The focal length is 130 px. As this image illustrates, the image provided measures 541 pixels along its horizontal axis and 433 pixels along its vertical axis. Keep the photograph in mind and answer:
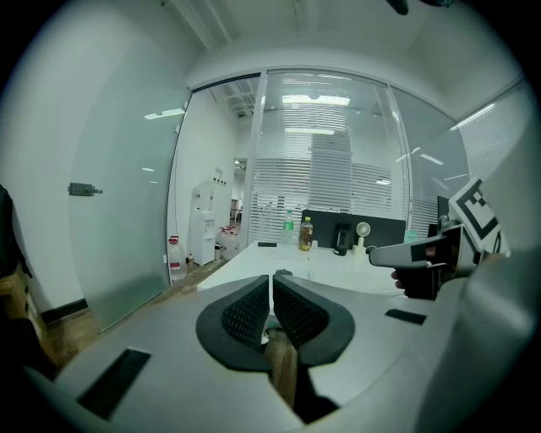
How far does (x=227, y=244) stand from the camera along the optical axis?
2.207 meters

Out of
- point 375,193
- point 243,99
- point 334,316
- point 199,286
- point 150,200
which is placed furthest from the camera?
point 243,99

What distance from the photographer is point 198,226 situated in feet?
5.842

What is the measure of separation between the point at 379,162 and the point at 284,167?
2.484 feet

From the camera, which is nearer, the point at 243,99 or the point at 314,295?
the point at 314,295

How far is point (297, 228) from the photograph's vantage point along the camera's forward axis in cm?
87.5

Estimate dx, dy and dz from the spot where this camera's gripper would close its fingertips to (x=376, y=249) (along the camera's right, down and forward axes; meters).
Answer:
(0.132, -0.007, 0.024)

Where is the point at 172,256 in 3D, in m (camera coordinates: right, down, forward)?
(-1.136, 0.508, 1.268)

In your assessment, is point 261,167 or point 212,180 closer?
point 261,167

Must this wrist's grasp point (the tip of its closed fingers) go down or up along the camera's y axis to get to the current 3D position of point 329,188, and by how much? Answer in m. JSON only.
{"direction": "up", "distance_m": 0.236}

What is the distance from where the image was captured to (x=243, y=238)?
906 millimetres

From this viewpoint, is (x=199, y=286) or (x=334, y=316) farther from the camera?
(x=199, y=286)

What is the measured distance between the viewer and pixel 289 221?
0.765 metres

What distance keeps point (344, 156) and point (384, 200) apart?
0.446 metres

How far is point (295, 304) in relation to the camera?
0.074 metres

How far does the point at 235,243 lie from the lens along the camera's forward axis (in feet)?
7.236

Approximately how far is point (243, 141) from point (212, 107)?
113.5 cm

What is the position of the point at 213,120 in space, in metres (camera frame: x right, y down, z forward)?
(-1.016, -1.725, 1.936)

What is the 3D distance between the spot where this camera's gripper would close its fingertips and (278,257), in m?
0.532

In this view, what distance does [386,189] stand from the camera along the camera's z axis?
75.4 centimetres

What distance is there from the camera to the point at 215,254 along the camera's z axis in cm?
210.1

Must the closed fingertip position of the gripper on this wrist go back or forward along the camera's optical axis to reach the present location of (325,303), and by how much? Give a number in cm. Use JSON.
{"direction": "back", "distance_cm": 5.1}

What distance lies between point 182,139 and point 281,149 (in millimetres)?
1457

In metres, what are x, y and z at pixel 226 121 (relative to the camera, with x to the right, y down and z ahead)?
(-0.916, -2.000, 2.325)

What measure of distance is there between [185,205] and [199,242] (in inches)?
22.86

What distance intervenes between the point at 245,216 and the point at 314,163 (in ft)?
2.066

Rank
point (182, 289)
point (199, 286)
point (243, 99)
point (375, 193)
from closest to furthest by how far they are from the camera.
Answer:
point (199, 286) → point (375, 193) → point (182, 289) → point (243, 99)
